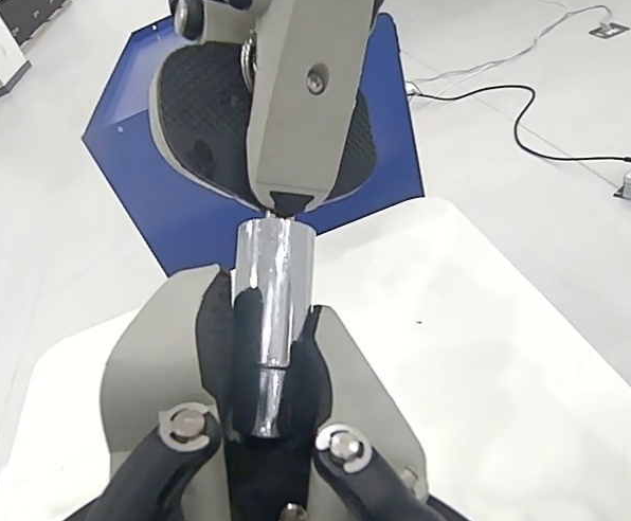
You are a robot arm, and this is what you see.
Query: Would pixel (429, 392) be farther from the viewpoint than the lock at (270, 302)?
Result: yes
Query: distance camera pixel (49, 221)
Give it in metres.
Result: 2.540 metres
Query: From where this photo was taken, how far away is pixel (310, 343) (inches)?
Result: 4.4 inches
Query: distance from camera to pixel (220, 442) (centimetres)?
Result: 8.5 centimetres
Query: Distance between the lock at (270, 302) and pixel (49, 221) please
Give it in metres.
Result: 2.793 metres
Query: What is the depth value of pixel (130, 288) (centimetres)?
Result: 183.7 centimetres
